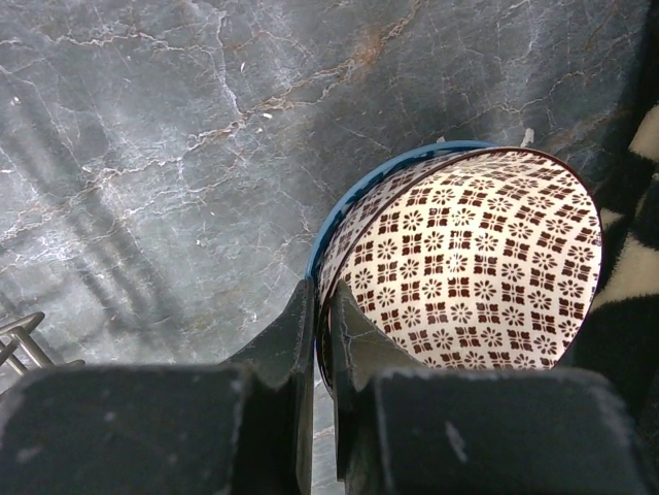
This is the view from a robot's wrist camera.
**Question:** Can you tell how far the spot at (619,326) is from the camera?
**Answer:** 7.5 inches

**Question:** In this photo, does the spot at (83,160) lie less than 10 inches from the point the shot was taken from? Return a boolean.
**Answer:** true

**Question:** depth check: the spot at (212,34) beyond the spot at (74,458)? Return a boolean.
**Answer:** true

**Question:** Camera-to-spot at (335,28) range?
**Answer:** 6.6 inches

